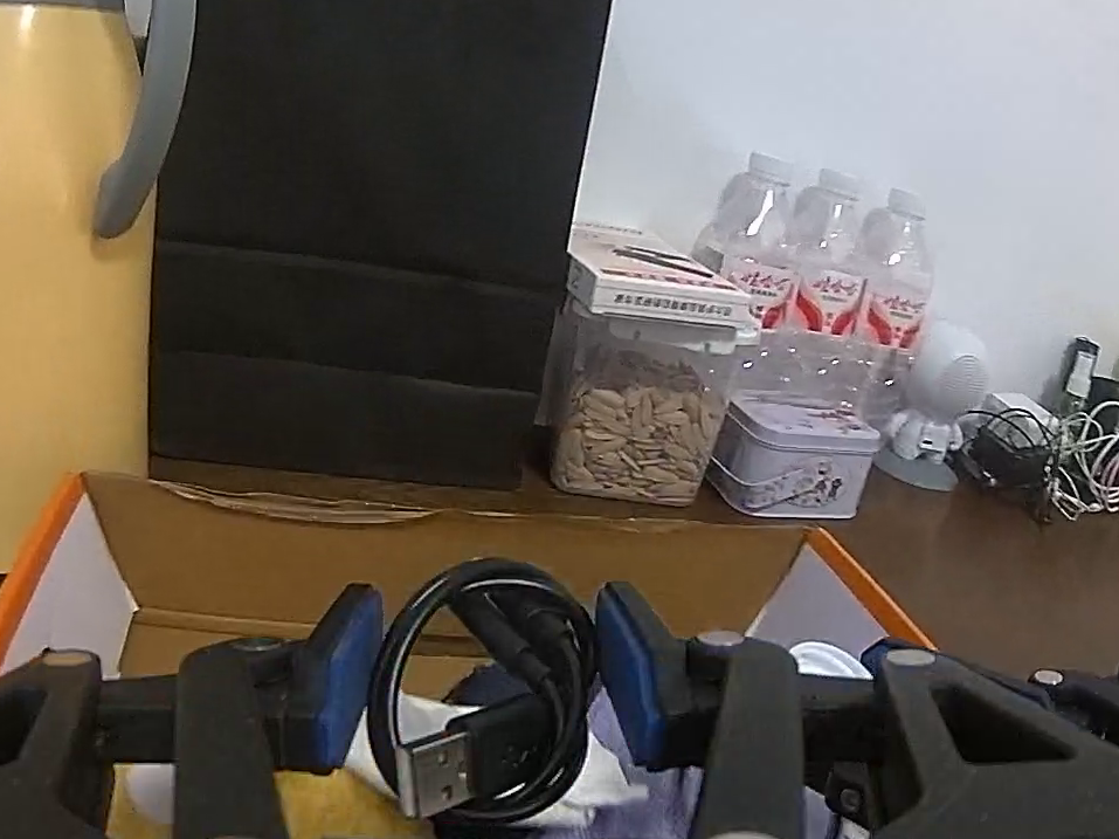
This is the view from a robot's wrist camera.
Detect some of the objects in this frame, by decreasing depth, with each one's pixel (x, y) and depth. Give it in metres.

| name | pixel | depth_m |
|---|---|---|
| plastic water bottle | [895, 250] | 0.621 |
| plastic water bottle | [824, 228] | 0.615 |
| plastic water bottle | [745, 241] | 0.605 |
| clear plastic food container | [643, 405] | 0.522 |

